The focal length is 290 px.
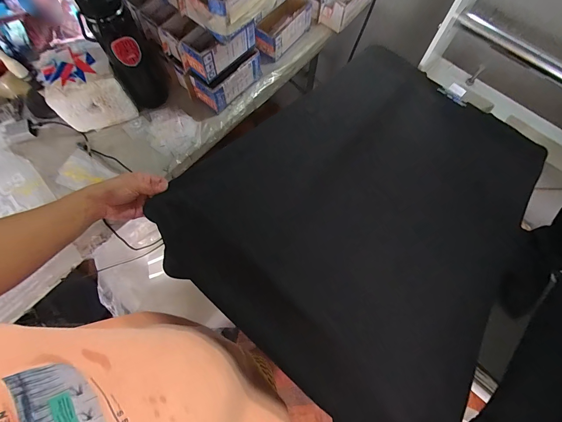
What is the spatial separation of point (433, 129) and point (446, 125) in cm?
2.6

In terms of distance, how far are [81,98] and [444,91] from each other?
0.76 m

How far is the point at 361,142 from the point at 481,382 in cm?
45.6

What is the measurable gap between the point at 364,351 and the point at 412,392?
0.08 meters

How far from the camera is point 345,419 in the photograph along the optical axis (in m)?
0.42

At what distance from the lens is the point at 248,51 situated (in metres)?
0.67

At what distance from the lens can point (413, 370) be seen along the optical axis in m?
0.41

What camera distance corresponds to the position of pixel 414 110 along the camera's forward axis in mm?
554

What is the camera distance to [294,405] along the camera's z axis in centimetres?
118.5

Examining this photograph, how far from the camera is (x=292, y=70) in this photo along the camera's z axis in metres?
0.79

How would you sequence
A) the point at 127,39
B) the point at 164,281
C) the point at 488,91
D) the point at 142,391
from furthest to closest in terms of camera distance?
the point at 164,281
the point at 488,91
the point at 127,39
the point at 142,391

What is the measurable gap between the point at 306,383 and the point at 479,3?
84.4cm

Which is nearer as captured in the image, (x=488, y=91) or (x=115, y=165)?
(x=115, y=165)

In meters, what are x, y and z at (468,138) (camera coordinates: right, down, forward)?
(0.348, -0.135, 0.546)

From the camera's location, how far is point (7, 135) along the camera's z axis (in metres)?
0.68

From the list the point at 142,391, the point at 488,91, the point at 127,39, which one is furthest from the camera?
the point at 488,91

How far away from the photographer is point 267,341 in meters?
0.44

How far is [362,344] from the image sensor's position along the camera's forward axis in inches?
17.16

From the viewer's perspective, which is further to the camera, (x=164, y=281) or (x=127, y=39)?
(x=164, y=281)

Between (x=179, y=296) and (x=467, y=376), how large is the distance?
0.90m

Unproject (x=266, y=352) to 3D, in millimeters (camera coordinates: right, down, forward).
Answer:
(-22, 215, 445)

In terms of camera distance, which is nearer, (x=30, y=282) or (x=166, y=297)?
(x=30, y=282)

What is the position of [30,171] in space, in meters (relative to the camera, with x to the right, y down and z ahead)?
(-0.562, -0.088, 0.658)
